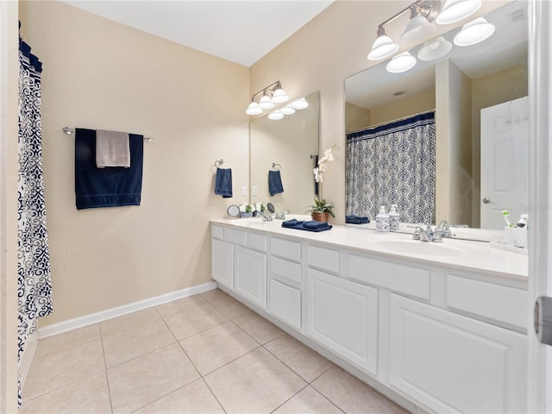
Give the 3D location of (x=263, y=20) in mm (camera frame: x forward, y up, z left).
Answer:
(2248, 1715, 115)

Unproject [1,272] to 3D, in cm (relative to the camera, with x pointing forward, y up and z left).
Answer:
(50, -13, 56)

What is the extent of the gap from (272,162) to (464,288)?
2.16 meters

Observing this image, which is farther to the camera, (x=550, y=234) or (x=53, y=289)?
(x=53, y=289)

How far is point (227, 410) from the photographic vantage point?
1269mm

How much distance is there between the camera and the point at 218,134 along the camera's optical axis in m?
2.82

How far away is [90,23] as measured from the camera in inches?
82.0

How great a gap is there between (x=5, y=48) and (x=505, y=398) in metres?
1.76

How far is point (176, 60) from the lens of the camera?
253 centimetres

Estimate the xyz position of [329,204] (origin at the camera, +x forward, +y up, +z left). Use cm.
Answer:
(216, 2, -48)

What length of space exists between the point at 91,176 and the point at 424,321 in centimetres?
254

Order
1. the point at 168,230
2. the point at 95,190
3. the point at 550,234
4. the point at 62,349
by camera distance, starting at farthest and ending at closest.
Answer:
the point at 168,230 > the point at 95,190 > the point at 62,349 > the point at 550,234

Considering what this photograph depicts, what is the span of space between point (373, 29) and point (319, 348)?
7.65 ft

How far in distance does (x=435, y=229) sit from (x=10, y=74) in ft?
6.21

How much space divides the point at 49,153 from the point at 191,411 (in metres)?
2.10

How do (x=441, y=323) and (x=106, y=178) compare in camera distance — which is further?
(x=106, y=178)

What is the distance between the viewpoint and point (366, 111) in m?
1.90

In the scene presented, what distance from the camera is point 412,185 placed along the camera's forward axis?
65.8 inches

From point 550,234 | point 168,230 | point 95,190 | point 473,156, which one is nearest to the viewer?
point 550,234

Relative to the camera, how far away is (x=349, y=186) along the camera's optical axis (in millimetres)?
2037

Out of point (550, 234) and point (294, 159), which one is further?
point (294, 159)

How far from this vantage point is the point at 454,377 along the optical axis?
3.29ft

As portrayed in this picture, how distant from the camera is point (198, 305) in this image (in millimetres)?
2438
